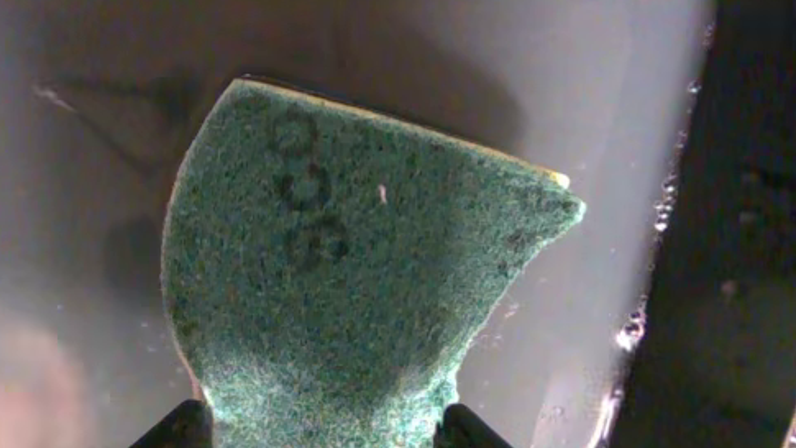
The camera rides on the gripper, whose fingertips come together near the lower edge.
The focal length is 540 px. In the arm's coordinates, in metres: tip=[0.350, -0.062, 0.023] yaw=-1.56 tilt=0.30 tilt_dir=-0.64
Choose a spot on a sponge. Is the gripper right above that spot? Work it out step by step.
Sponge: pixel (337, 289)
Spot straight below the gripper: (312, 408)
Gap right in the image ≈ 0.005 m
Gap up in the image ≈ 0.023 m
Image right, in the arm's axes = (cos(yaw), sin(yaw)) = (cos(-1.56), sin(-1.56)) = (0.011, -1.000)
Image up, in the arm's axes = (-sin(yaw), cos(yaw)) = (1.000, 0.011)
Move = gap right × image right + gap up × image up = 0.005 × (0.011, -1.000) + 0.023 × (1.000, 0.011) = (0.023, -0.005) m
New position = tip + move = (0.350, -0.062) + (0.023, -0.005) = (0.373, -0.067) m
Distance to move = √(0.023² + (-0.005)²) = 0.024 m
Lined up (within 0.02 m)? 0.024 ≥ 0.02, so no
